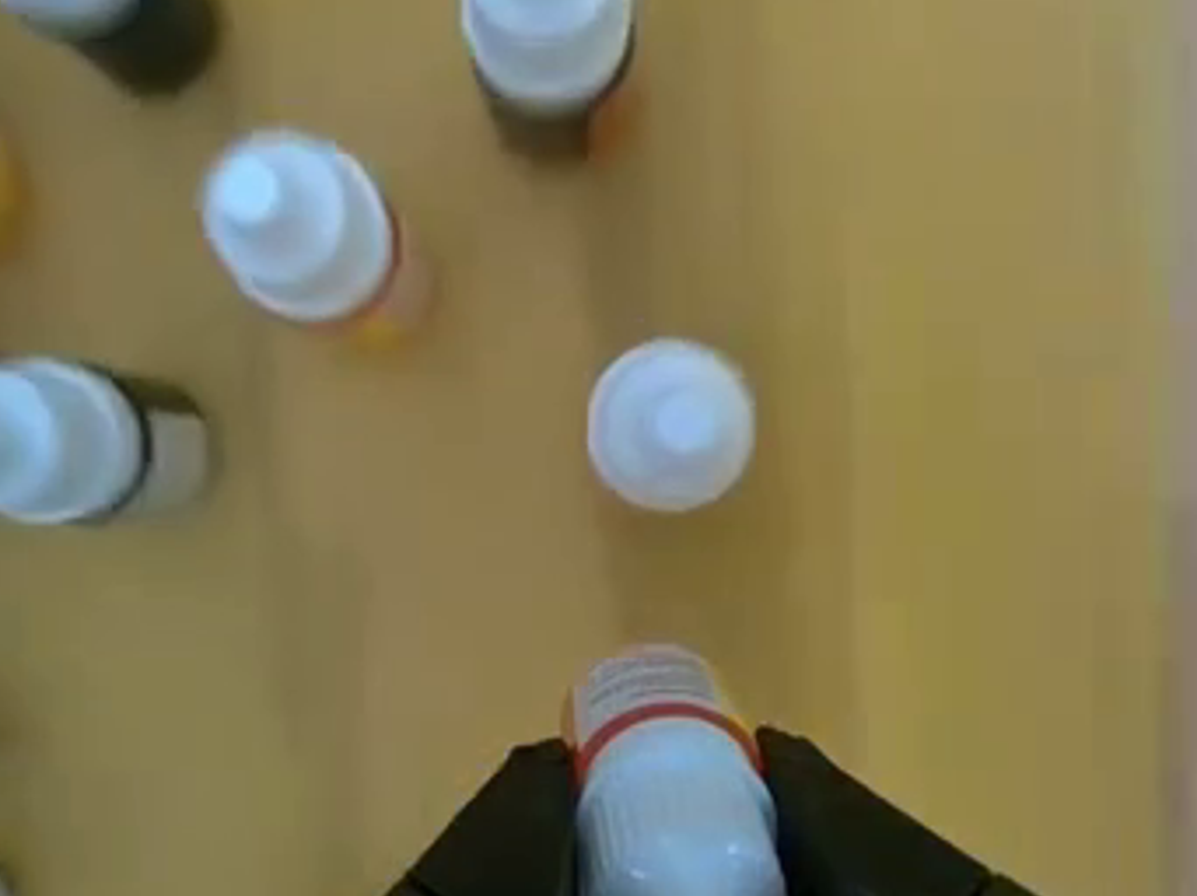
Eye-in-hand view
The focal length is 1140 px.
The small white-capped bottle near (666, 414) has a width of 1.6 cm.
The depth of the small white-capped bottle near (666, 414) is 10.8 cm.
